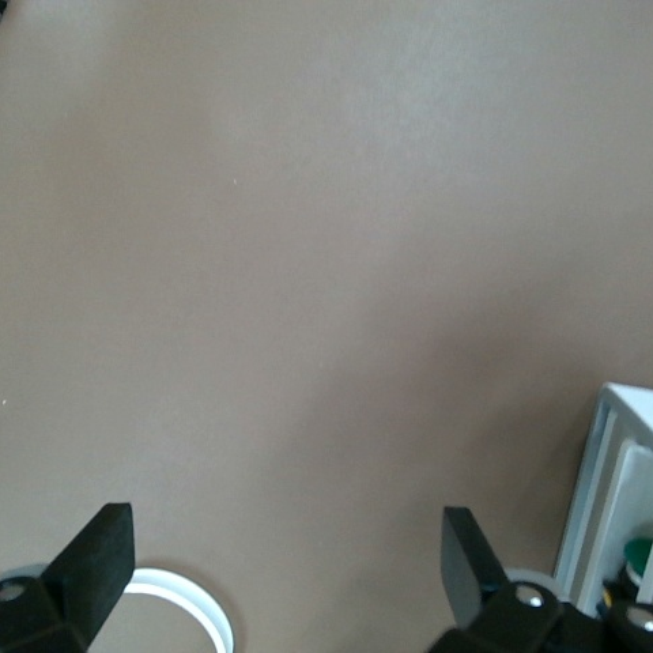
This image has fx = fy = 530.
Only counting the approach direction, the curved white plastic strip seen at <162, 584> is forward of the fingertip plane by 341 mm.
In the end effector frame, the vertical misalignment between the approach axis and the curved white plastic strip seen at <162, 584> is 240 mm down.
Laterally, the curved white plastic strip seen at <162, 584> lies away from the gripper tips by 152 mm left.
